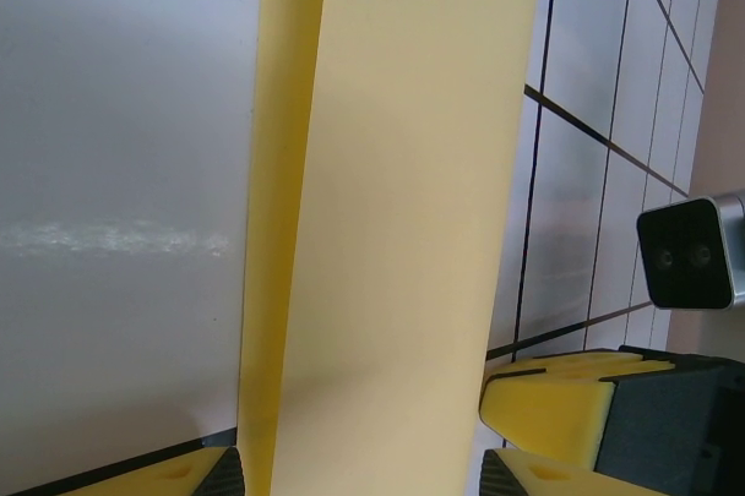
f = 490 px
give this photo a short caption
a gripper's view of a long pale yellow piece beside a glossy grey surface and white tiles.
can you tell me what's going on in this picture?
it's a close view from a wrist or gripper camera, with a long pale yellow piece running top to bottom and a darker yellow band along its left side. a shiny pale grey surface fills the left, and white tiles with dark lines are on the right. there's also a yellow and black object at the lower right, with a small silver and black device above it.
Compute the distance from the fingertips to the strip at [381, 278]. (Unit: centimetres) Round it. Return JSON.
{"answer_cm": 4}
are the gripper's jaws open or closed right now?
they're open, with a wide gap between the two at the bottom of the view.
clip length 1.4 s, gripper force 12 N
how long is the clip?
1.4 s
